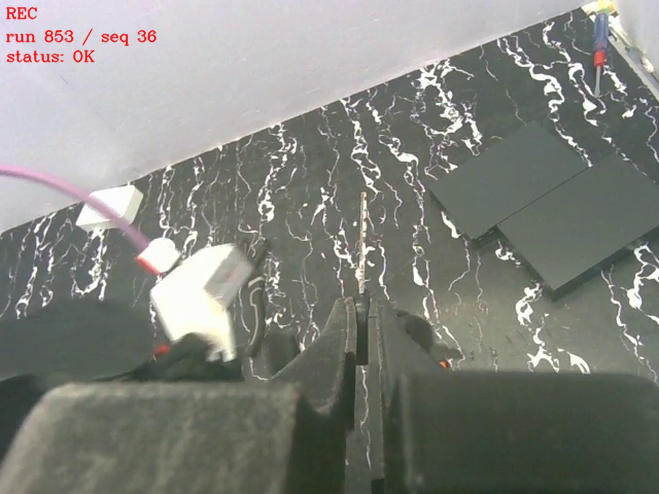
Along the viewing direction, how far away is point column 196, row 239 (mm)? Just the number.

696

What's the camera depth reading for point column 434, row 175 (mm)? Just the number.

585

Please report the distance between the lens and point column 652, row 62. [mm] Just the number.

541

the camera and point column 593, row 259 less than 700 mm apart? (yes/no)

Yes.

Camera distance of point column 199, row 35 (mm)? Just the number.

645

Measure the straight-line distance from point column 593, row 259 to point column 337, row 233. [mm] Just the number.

309

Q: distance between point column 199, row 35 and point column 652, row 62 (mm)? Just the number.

612

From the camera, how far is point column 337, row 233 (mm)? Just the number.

598

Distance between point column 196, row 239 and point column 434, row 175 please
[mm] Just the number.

366

